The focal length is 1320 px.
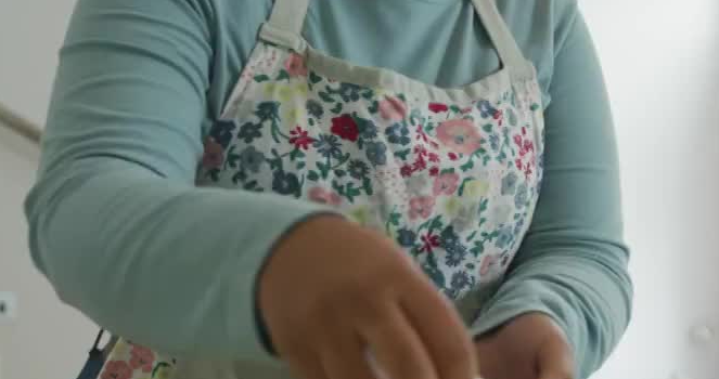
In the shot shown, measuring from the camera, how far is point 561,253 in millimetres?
1213

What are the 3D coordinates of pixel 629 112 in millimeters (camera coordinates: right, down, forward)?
(1362, -391, 6620)

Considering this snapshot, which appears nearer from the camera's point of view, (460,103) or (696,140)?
(460,103)

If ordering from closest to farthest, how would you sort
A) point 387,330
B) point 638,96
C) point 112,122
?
point 387,330, point 112,122, point 638,96

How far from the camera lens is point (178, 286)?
71cm

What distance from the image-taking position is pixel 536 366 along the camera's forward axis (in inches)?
37.6

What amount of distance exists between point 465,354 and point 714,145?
20.8ft

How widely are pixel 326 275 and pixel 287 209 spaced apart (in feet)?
0.20

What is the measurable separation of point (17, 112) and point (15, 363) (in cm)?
103

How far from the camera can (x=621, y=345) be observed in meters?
6.27

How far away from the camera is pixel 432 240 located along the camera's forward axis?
117cm

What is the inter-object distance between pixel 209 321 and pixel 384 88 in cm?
47

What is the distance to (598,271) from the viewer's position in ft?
3.87

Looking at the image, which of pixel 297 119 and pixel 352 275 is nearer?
pixel 352 275

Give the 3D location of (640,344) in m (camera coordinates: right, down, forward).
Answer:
(1.38, 0.76, 6.46)

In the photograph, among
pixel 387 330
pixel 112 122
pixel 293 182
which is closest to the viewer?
pixel 387 330

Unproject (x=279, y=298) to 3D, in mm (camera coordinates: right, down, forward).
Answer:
(-38, 52, 640)

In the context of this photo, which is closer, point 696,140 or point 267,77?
point 267,77

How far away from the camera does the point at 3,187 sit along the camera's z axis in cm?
543

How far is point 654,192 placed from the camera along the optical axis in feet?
21.6

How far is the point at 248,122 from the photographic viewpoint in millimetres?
1099

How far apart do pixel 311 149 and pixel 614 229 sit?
0.33 m

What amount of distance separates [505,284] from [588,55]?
0.31 m
